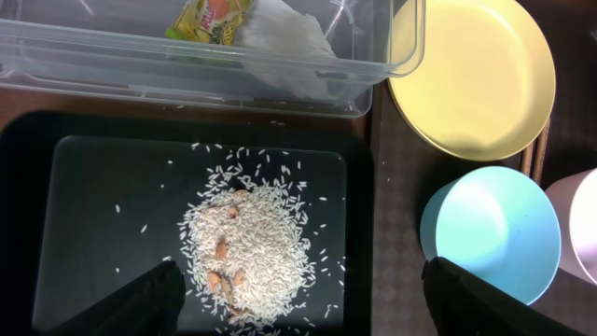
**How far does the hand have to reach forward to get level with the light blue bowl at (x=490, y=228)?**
Approx. 6.7in

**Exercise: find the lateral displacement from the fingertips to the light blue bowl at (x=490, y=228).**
7.3in to the right

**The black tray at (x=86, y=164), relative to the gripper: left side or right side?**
Left

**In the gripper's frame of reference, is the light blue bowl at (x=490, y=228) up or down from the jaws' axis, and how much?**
4.4in down

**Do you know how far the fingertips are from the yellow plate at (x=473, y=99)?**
Approx. 11.9in

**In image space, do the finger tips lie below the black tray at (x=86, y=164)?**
Yes

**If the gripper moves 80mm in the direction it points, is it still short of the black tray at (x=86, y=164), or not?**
Yes

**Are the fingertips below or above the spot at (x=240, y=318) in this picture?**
Above

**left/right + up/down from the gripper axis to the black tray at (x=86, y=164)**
6.9in to the left, then 1.3in down

